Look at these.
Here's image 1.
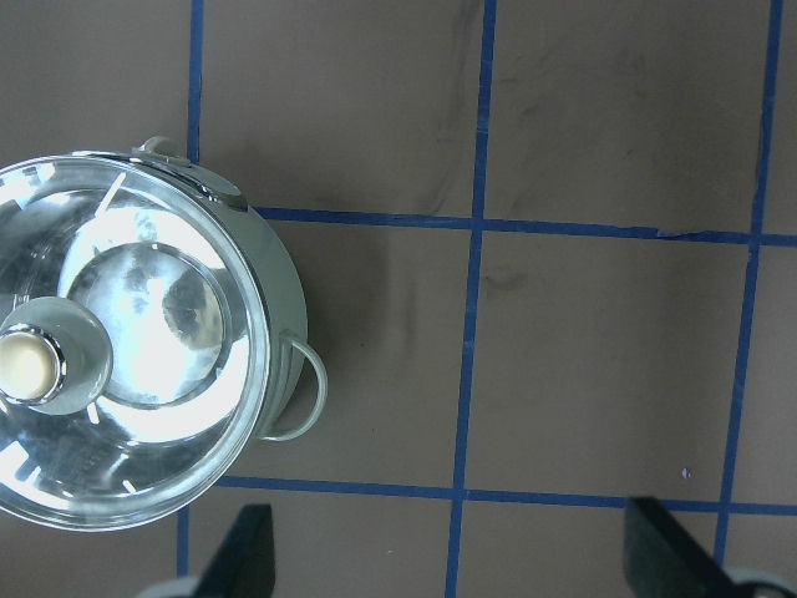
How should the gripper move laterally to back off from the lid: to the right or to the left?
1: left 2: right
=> 2
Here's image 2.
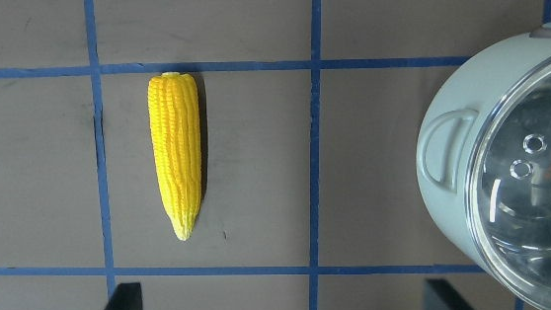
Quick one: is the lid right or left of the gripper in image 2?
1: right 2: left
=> 1
